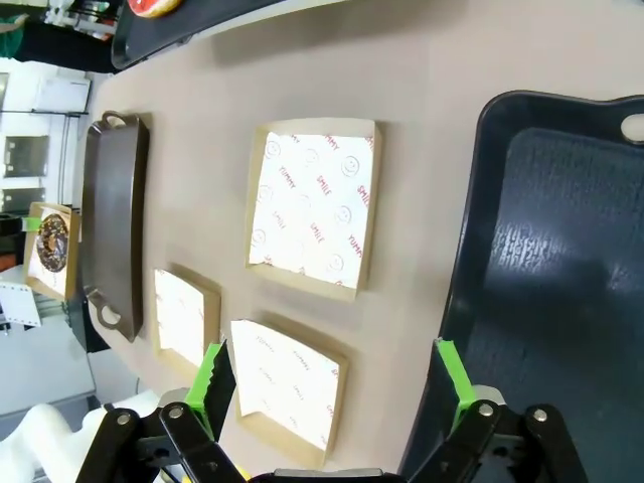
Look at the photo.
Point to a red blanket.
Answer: no red blanket visible
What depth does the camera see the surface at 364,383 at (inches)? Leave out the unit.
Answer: 12.7
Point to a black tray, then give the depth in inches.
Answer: 564,262, 8.4 inches
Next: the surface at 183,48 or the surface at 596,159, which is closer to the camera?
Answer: surface at 596,159
